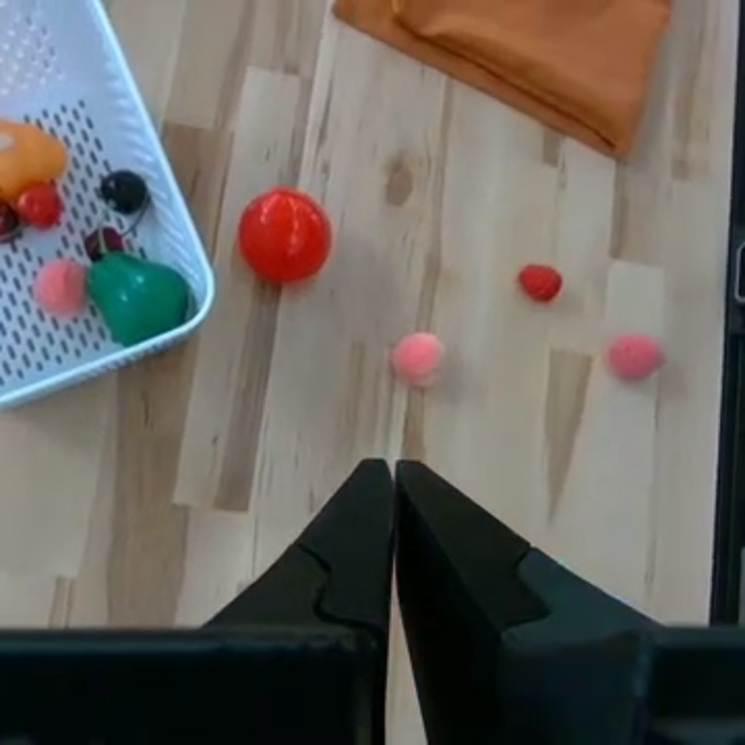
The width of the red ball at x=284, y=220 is 0.051 m.
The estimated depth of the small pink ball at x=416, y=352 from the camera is 0.403 m.
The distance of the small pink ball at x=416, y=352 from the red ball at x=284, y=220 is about 0.110 m.
